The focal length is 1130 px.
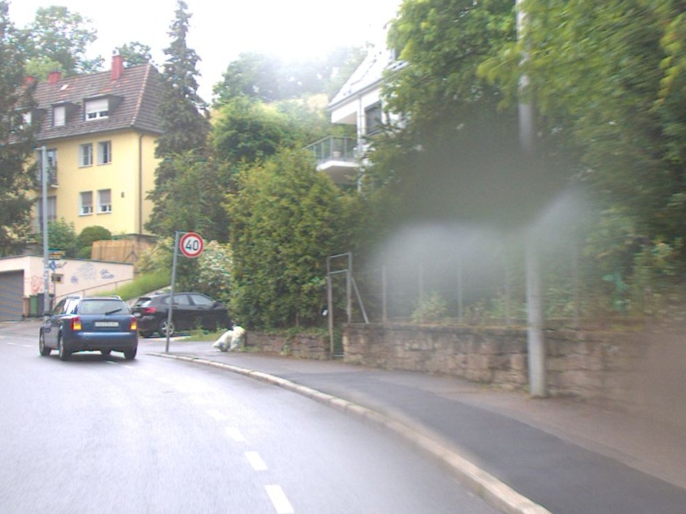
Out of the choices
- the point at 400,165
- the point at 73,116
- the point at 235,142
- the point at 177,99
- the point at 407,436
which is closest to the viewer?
the point at 407,436

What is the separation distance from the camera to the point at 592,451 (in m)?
9.59

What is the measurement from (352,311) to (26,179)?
48.5 metres

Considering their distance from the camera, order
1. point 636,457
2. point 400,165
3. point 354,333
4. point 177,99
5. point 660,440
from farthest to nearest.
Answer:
1. point 177,99
2. point 400,165
3. point 354,333
4. point 660,440
5. point 636,457

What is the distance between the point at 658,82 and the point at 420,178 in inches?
854

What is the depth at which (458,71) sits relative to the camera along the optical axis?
81.9 feet

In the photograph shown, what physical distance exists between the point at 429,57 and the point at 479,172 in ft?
16.7

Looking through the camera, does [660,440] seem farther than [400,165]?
No

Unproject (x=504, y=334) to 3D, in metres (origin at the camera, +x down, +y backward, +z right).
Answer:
(1.03, -15.78, 2.26)

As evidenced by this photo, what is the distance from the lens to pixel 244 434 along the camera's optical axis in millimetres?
12268

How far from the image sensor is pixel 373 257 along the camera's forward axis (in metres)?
25.2

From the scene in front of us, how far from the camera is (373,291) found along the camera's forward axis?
82.3 feet

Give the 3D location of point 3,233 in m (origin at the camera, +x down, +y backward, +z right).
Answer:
(-1.20, -63.03, -18.73)

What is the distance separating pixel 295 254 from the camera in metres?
25.7

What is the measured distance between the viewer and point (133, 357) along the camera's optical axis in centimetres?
2667

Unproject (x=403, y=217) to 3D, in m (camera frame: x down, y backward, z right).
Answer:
(-0.83, -25.35, 1.36)

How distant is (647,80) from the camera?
9084 mm

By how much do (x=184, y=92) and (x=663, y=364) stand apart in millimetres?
54184

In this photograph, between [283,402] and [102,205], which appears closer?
[283,402]

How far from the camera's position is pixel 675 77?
29.9ft

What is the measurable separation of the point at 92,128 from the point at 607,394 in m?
60.3

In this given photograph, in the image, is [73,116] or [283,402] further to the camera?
[73,116]

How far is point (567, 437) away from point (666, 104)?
3021 millimetres
